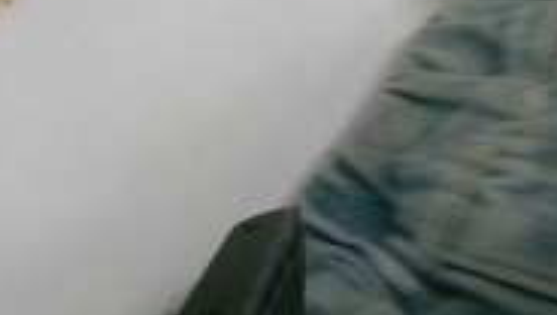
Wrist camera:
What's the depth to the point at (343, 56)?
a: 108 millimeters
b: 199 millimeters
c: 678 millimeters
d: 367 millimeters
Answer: b
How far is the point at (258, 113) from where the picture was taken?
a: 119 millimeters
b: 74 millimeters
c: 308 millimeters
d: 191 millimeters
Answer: d
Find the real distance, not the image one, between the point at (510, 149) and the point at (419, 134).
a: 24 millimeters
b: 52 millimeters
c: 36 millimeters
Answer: a
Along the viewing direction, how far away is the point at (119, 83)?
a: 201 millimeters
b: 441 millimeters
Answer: a
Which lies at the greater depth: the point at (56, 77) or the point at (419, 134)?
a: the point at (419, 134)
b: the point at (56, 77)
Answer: b
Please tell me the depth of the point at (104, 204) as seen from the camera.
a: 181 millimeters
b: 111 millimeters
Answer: a
